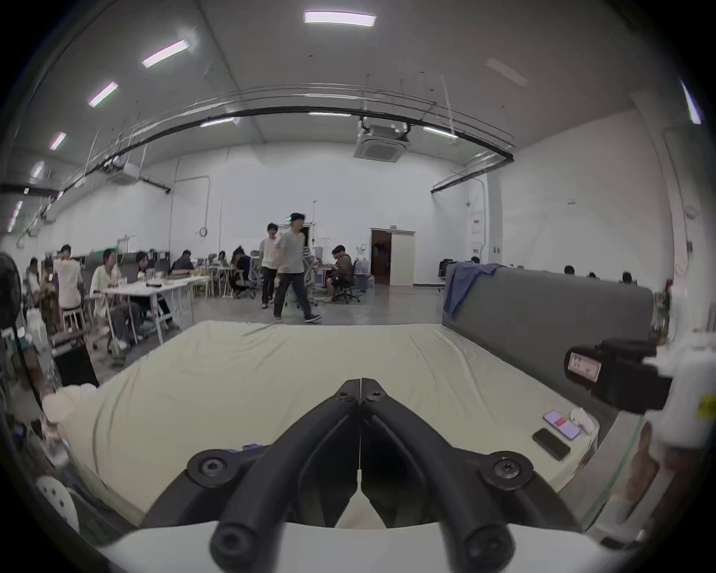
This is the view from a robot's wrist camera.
### Checking: how far is the spot at (511, 258) from my camera right now?
(1) 146.6ft (2) 21.0ft (3) 40.2ft (4) 76.7ft
2

### Checking: how far is the spot at (340, 147) from my camera right now?
(1) 22.3ft (2) 5.1ft (3) 46.6ft (4) 10.6ft
1

### Checking: how far is the spot at (246, 320) from my camera right now?
(1) 7.0ft (2) 10.2ft
2

### Checking: how far is the spot at (477, 202) from my camera right now?
(1) 23.5ft (2) 49.2ft
1

### Checking: how far is the spot at (463, 348) from my camera right now?
(1) 6.0ft (2) 3.9ft
2

### Checking: how far is the spot at (234, 348) from my camera right now?
(1) 5.1ft (2) 3.4ft
2

### The spot at (340, 147) is how far from the spot at (246, 320)?
(1) 14.0ft (2) 22.6ft (3) 8.7ft (4) 36.6ft
2

